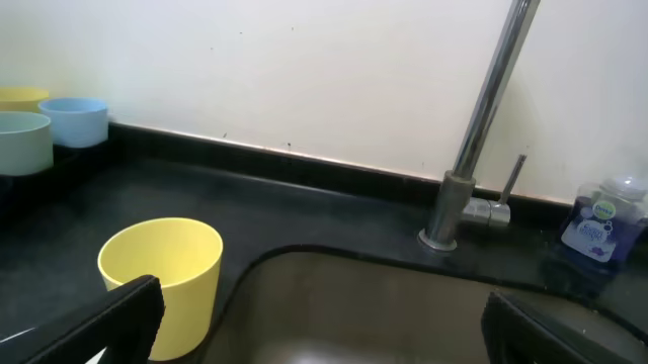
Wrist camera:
1. How far apart sideways are the gripper tips and the soap bottle at x=602, y=222, and in what direction? Use a full sentence.
The left/right displacement of the soap bottle at x=602, y=222 relative to the tool tip is 32.7 centimeters to the right.
2. Along the approach axis only, how far from the fingertips to the soap bottle at x=602, y=222? Use a full sentence.
Measured along the approach axis, the fingertips are short of the soap bottle at x=602, y=222 by 25.8 centimeters.
3. how much do we shift the wrist sideways to center the fingers on the tap at x=482, y=131
Use a full sentence.
The side offset from the fingertips to the tap at x=482, y=131 works out to 16.7 centimeters to the right.
4. Distance the end effector must still advance to draw level with the tap at x=482, y=131? Use a full sentence.
Along the gripper's pointing direction, the tap at x=482, y=131 lies ahead of the fingertips by 27.5 centimeters.
